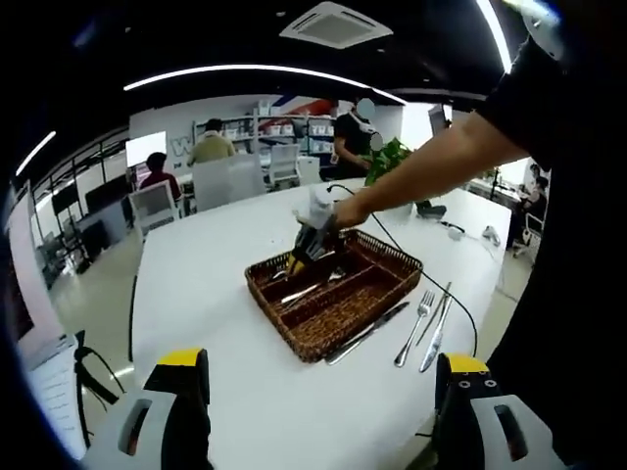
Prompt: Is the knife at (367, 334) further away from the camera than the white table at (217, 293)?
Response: No

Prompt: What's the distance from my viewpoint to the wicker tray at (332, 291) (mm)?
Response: 401 mm

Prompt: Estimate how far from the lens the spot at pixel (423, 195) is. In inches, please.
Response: 13.1 in

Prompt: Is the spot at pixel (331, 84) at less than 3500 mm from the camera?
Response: No

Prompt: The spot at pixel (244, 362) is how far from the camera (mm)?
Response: 297 mm

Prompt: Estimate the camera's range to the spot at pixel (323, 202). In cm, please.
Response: 35.9 cm

